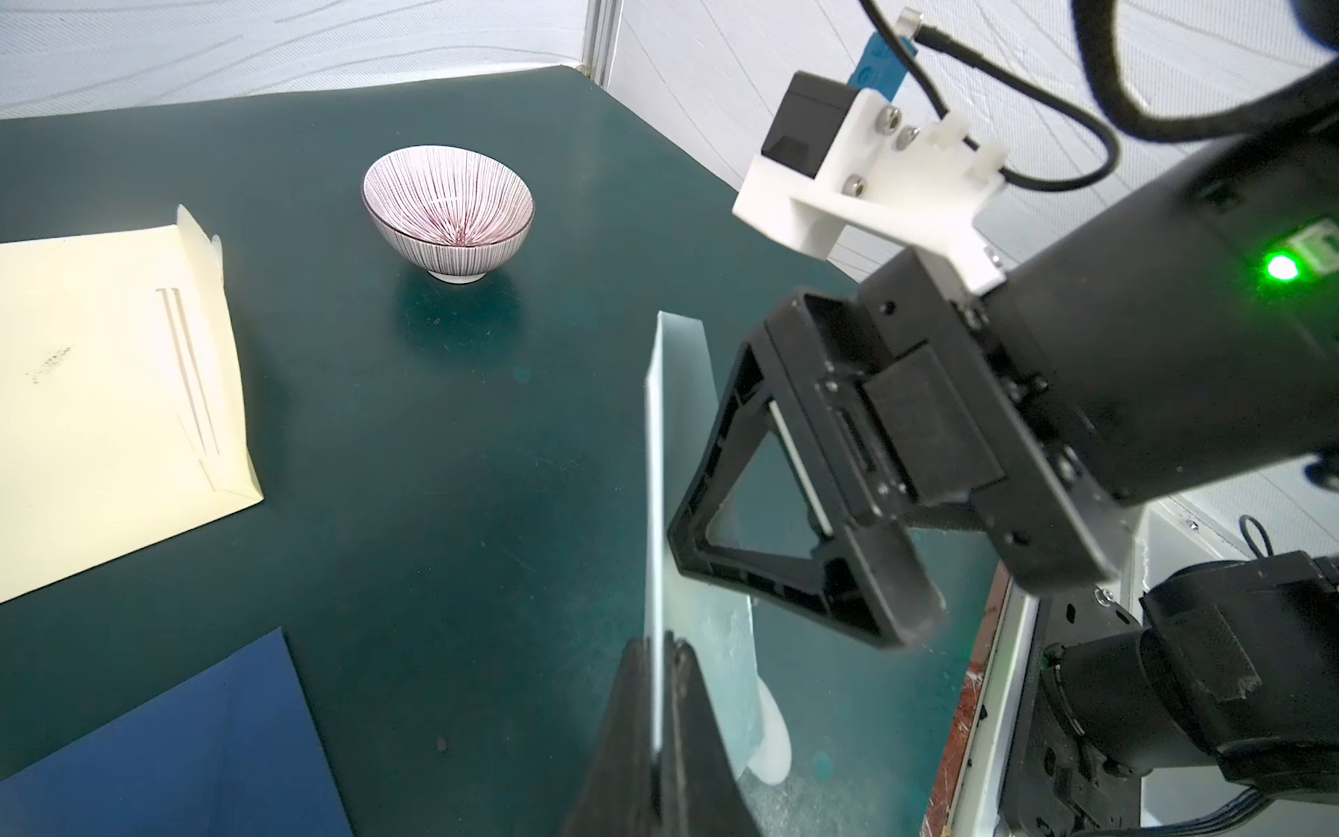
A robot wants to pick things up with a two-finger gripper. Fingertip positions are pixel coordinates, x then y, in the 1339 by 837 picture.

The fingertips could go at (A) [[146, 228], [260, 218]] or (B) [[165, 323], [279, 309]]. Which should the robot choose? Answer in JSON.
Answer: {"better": "B", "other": "off_balance"}

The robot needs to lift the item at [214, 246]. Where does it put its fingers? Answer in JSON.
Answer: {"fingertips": [[174, 294], [268, 288]]}

